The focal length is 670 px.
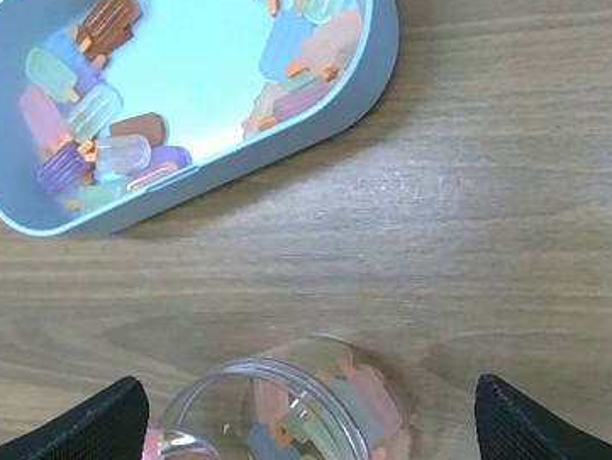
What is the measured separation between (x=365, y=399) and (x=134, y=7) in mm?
195

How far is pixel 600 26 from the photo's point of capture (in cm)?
23.4

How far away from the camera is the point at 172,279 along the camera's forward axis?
309mm

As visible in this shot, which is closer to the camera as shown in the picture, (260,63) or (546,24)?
(546,24)

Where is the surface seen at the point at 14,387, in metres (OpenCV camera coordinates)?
(-0.155, 0.084, 0.351)

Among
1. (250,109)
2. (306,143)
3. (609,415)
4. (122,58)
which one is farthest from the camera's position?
(122,58)

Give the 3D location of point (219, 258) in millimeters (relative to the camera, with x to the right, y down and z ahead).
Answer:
(-38, 13, 298)

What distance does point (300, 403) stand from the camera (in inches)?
9.81

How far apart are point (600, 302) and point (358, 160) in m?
0.107

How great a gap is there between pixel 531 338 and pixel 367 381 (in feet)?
0.213

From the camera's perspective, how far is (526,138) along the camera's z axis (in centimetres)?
24.4

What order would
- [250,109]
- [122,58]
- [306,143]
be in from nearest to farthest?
[306,143]
[250,109]
[122,58]

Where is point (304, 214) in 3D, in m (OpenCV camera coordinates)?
(-0.001, -0.006, 0.281)

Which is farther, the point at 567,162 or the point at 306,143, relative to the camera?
the point at 306,143

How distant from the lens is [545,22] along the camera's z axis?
24.2cm

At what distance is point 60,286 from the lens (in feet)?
1.104

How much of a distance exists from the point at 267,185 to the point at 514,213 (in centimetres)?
10.4

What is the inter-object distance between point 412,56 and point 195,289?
0.448 ft

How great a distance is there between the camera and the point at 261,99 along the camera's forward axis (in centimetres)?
27.6

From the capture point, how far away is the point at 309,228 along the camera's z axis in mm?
280

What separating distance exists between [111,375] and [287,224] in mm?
121

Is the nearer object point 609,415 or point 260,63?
point 609,415

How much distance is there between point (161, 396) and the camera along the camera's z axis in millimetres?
311
